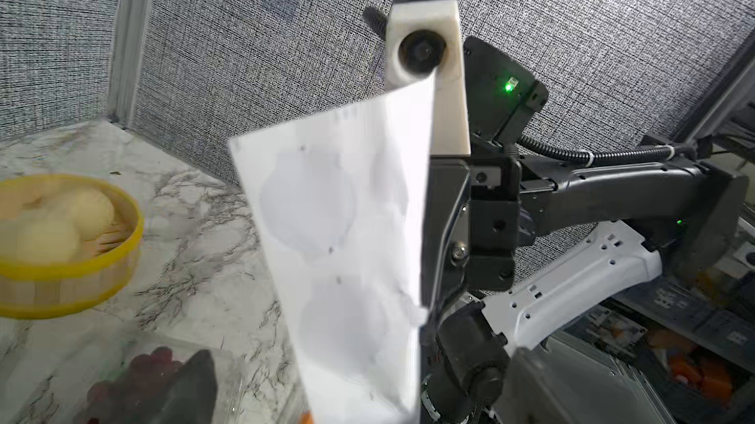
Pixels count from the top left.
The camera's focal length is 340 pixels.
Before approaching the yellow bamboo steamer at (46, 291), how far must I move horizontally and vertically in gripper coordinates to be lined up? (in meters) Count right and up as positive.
[-0.306, -0.164]
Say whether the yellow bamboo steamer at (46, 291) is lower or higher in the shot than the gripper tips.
higher
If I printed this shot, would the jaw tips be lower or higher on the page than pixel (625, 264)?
lower
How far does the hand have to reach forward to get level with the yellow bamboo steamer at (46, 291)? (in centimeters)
18.9
